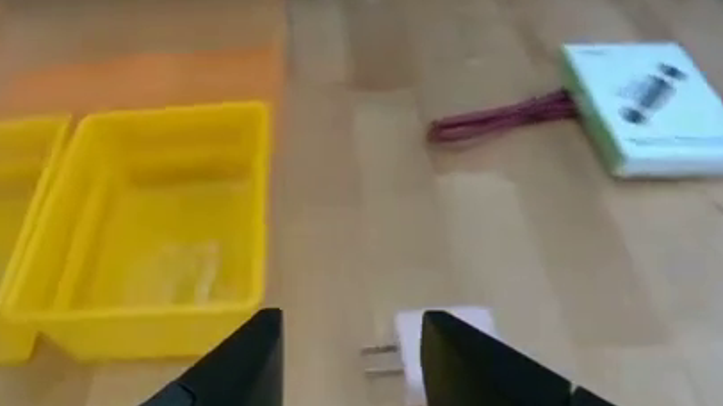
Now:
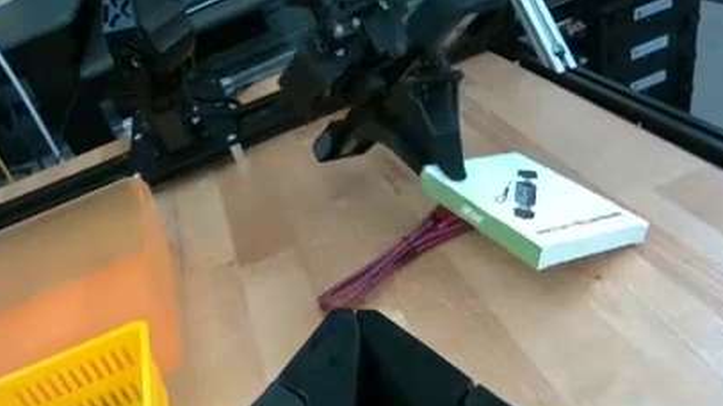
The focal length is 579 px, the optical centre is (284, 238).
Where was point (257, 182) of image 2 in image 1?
[385, 16]
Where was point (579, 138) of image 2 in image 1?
out of view
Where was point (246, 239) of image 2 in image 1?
[362, 67]
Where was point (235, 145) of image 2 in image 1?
out of view
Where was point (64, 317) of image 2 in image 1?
[162, 84]
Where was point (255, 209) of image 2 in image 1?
[377, 40]
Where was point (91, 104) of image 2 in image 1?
out of view
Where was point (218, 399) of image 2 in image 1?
[307, 203]
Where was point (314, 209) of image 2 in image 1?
[441, 58]
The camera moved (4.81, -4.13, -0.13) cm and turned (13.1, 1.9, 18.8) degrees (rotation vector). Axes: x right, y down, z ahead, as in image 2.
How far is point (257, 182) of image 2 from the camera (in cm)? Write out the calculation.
Same point in image 1: (385, 16)
Lens distortion: small
Without the rotation = (385, 16) rotated by (-13.1, -1.9, -18.8) degrees = (309, 140)
Disparity in x = 309 - 257 = 52 px
Pixels from centre = 309 - 284 = 25 px
Depth = (focal length * move right - pixels from centre * move ahead) / disparity = (579 * 4.81 - 25 * (-0.13)) / 52 = (2784.99 - (-3.25)) / 52 = 2788.24 / 52 = 53.6 cm
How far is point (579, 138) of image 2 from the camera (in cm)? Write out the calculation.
Same point in image 1: out of view, so can't triangulate
Depth by eye ≈ 44.2 cm
